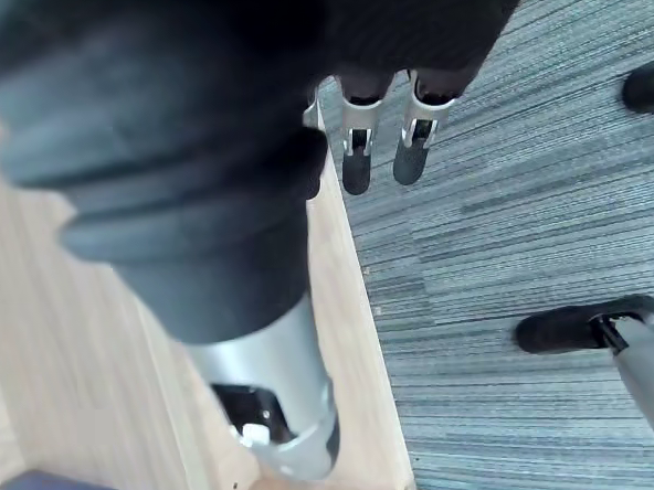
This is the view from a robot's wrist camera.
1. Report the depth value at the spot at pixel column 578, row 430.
About 541mm.
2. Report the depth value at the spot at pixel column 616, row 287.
About 504mm.
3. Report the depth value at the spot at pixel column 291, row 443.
About 87mm.
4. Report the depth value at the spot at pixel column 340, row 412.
About 653mm.
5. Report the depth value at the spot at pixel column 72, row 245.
About 65mm.
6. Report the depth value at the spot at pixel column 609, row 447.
About 523mm.
